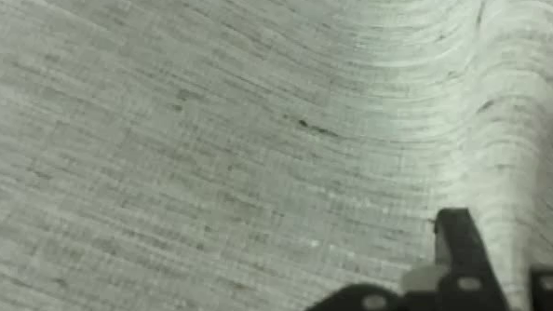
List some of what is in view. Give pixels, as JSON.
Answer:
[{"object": "curtain", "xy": [519, 63]}]

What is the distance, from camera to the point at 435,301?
0.122 meters

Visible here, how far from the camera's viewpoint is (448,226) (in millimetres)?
153

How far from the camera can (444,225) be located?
155 millimetres

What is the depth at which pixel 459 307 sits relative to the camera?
11.7 centimetres
